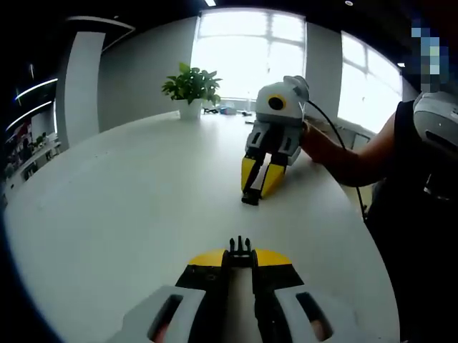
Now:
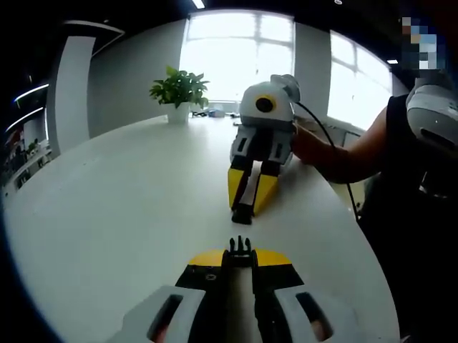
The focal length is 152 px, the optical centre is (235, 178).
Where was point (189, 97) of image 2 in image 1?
[202, 94]
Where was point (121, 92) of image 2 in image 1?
[132, 88]
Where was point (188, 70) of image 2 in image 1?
[200, 67]
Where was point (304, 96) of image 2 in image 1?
[313, 97]
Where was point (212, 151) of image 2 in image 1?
[223, 147]
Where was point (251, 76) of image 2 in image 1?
[262, 74]
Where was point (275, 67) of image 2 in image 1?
[287, 66]
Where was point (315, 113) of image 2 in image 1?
[327, 114]
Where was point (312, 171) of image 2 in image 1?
[321, 169]
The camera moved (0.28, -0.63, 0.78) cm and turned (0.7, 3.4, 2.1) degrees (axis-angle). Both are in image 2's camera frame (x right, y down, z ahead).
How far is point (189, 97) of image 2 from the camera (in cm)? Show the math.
Match in image 1: (202, 94)
Lens distortion: too large to triangulate
Estimated depth ≈ 74.3 cm
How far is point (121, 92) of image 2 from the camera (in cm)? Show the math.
Match in image 1: (132, 88)
Lens distortion: too large to triangulate
Estimated depth ≈ 184.4 cm
